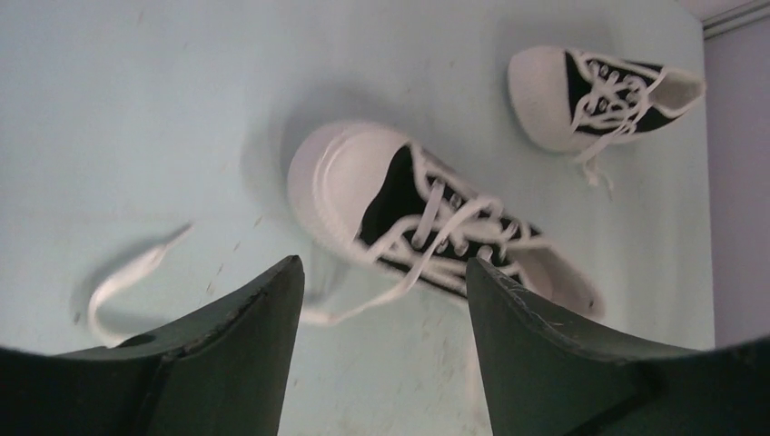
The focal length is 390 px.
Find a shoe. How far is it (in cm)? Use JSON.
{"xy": [592, 99], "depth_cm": 37.3}
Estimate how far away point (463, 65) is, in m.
0.348
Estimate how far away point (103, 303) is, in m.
0.194
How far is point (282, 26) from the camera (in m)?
0.256
